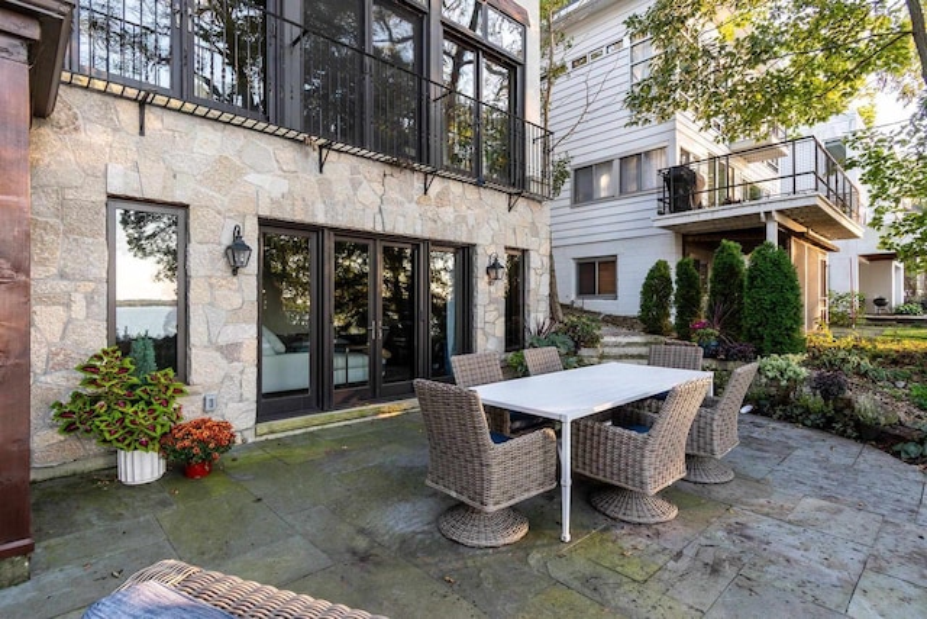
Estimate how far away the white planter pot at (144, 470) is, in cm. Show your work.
Opposite edges: (116, 467), (165, 467)
Actual span ≈ 35.9 cm
Span in pixels = 165 - 116 = 49 px
Focal length ≈ 470 px
Depth = focal length · actual span / span in pixels = 470 · 35.9 / 49 = 344.3 cm
